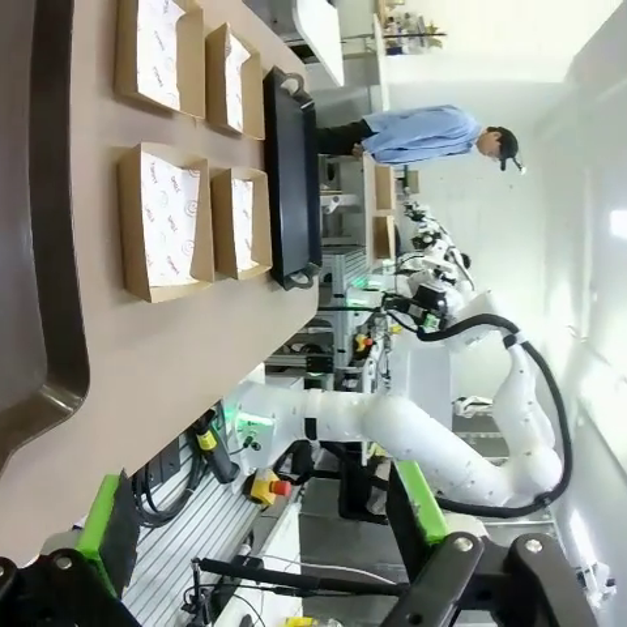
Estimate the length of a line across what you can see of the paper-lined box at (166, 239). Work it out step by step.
True size ≈ 15.4 cm
Opposite edges: (162, 145), (170, 298)
Size in pixels = √((170 − 162)² + (298 − 145)²) = 153 px
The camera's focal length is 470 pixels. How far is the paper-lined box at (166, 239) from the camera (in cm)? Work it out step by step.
Distance = focal length × true size / size in pixels = 470 × 15.4 / 153 = 47.3 cm
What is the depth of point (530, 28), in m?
3.451
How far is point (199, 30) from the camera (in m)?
0.473
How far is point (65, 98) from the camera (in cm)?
29.0
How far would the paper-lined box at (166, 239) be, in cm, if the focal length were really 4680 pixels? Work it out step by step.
Distance = focal length × true size / size in pixels = 4680 × 15.4 / 153 = 471.1 cm
